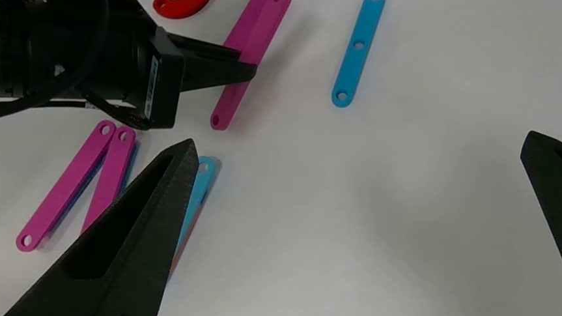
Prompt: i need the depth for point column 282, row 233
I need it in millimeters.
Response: about 338 mm

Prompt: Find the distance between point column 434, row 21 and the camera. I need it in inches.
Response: about 14.4 in

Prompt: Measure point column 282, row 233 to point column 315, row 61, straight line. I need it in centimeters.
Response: about 15.5 cm

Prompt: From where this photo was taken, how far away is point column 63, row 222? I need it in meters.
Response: about 0.388 m

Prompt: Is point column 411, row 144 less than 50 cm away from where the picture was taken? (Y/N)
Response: Y

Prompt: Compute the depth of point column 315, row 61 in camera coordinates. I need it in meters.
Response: about 0.380 m

